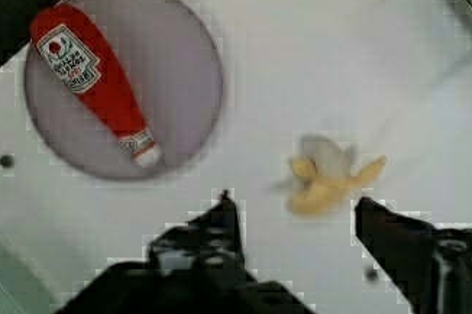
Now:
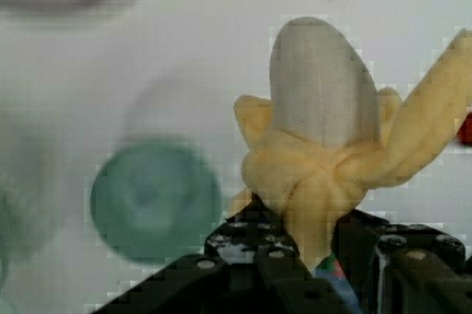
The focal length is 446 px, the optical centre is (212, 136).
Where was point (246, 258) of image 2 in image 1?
on the gripper
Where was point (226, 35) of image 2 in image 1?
out of view
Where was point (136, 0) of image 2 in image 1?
out of view
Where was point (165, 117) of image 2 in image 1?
out of view
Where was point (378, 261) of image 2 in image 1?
on the gripper
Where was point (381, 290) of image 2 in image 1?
on the gripper
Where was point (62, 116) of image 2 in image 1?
out of view
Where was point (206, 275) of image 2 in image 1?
on the gripper
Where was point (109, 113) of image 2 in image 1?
out of view
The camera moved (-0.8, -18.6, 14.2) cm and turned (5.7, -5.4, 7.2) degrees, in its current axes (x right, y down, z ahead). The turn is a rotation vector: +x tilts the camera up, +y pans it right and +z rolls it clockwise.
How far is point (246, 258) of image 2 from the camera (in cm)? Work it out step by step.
Match in image 1: it moves with the camera, so can't triangulate
Depth ≈ 11.2 cm
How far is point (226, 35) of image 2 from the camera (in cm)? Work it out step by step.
Match in image 1: out of view, so can't triangulate
Depth ≈ 47.4 cm
